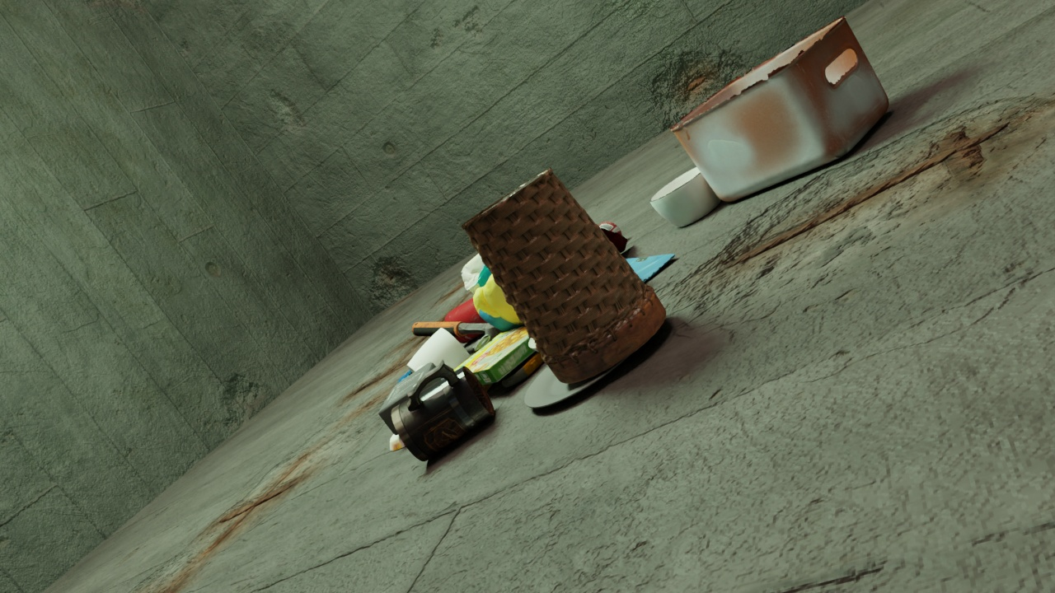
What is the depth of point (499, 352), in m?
1.091
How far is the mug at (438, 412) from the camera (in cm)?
95.5
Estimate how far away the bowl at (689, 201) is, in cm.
126.5
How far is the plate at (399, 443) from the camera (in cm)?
116.6
